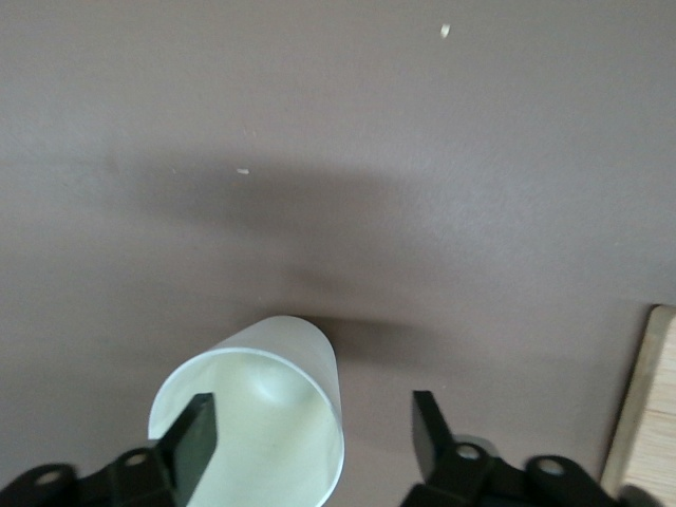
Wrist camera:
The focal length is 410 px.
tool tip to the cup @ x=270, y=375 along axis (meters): 0.070
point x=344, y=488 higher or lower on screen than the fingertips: lower
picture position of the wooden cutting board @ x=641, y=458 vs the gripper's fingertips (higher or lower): lower
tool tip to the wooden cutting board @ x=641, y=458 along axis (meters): 0.040
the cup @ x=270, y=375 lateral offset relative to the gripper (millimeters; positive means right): -29
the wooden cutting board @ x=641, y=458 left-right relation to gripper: right
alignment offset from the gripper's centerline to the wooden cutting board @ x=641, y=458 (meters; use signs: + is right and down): [0.168, 0.052]
